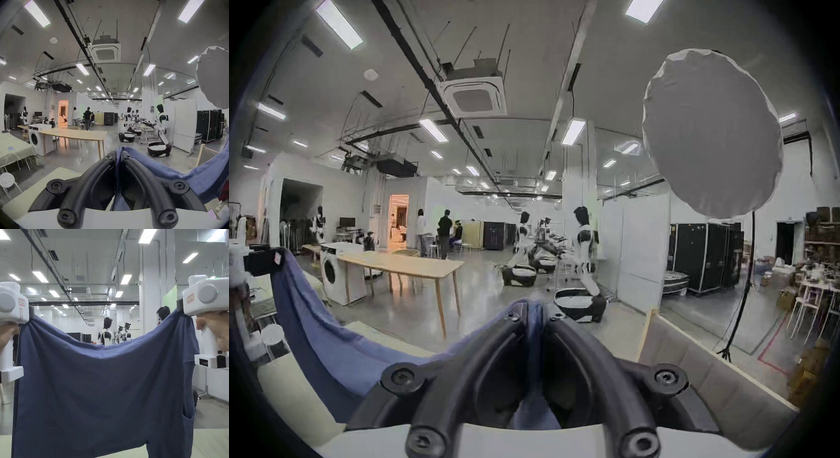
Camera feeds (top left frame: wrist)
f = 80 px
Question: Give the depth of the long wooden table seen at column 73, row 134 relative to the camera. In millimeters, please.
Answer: Around 1806 mm

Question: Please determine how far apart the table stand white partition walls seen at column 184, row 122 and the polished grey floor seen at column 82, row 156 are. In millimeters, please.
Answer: Around 3382 mm

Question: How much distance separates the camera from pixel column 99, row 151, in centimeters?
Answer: Around 165.2 cm

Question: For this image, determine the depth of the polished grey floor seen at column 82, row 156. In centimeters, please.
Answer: Around 217.6 cm

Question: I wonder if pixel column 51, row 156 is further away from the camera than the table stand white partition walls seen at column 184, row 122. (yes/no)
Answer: No

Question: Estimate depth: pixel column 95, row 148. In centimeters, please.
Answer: Around 286.4 cm

